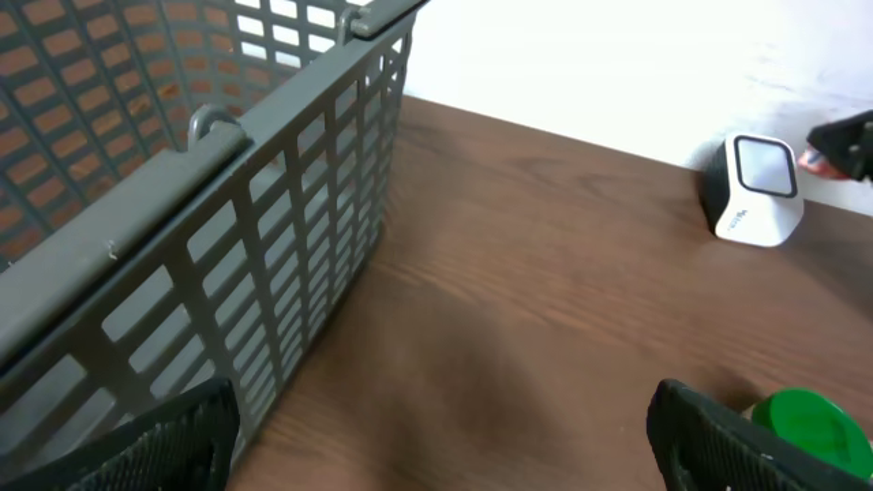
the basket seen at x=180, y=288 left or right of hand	left
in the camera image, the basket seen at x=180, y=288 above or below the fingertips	above
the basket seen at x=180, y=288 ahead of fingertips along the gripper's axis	6.5 centimeters
